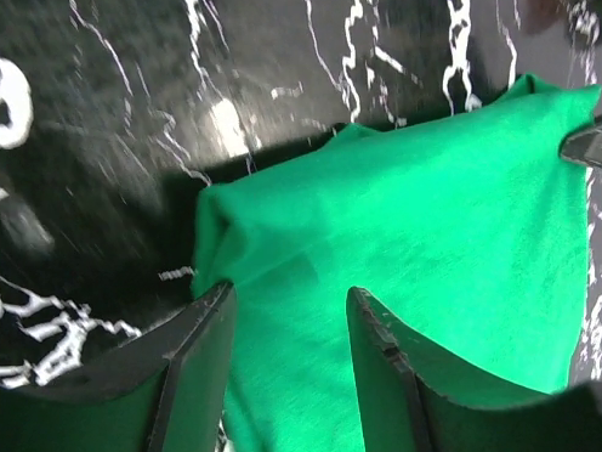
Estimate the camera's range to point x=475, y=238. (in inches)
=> 8.7 in
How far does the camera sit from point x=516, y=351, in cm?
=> 25.0 cm
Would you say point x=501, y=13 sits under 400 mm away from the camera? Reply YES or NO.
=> YES
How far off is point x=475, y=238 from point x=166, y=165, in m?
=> 0.147 m
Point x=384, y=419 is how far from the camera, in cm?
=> 9.4 cm
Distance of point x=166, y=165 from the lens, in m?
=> 0.140 m
